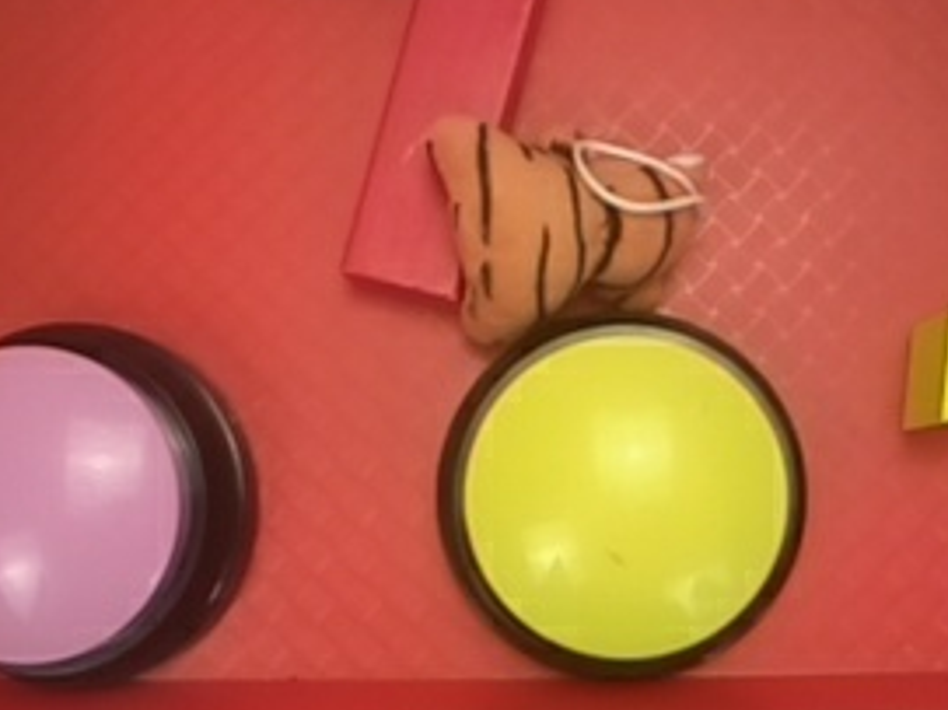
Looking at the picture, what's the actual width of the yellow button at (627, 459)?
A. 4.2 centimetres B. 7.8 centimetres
B.
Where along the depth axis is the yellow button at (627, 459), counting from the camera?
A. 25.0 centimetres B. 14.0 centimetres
A.
